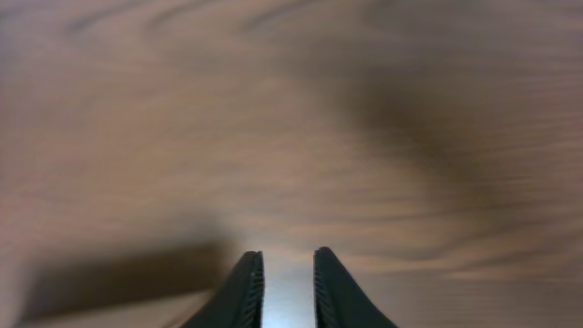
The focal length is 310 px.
What distance separates the spot at (91, 22) from the camera?
Answer:
Approximately 0.334 m
What distance separates the spot at (62, 102) from the camera?
Answer:
Approximately 0.320 m
What distance separates the spot at (7, 282) from the camera?
Answer:
Approximately 0.292 m
